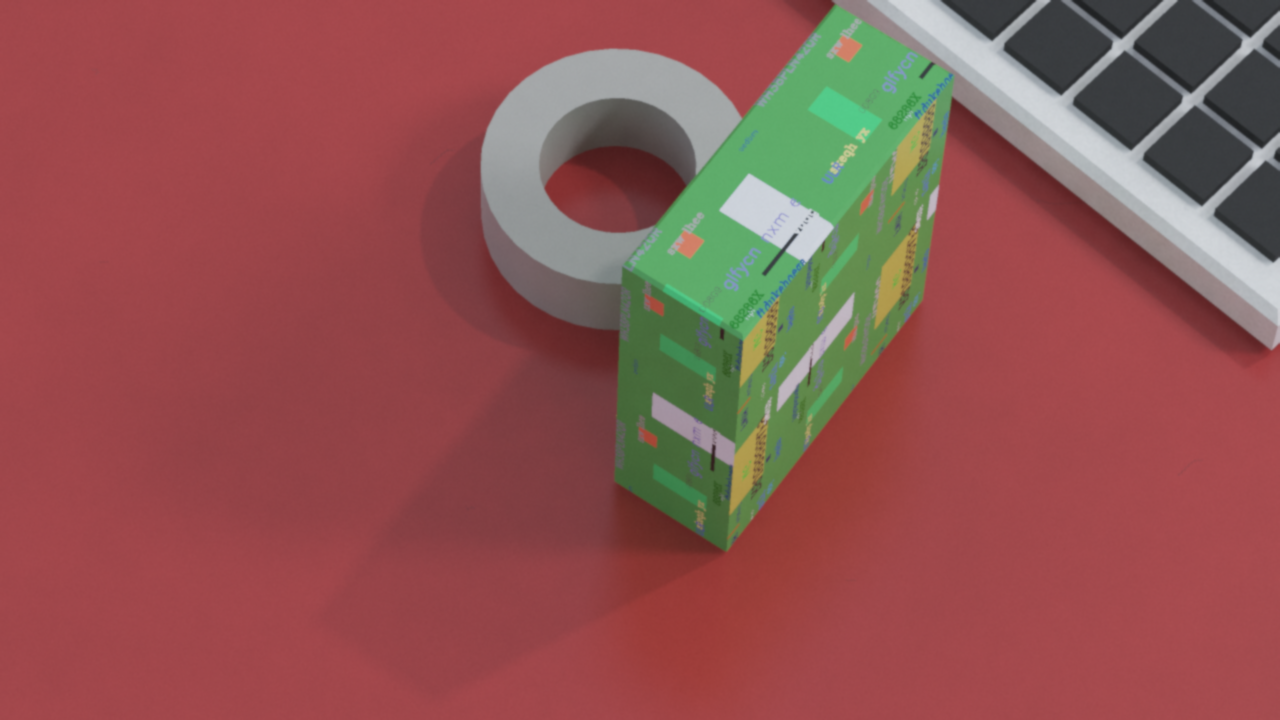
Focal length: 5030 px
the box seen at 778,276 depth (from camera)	92.8 cm.
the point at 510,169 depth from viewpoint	101.8 cm.
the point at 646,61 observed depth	103.1 cm.
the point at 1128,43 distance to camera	104.2 cm.
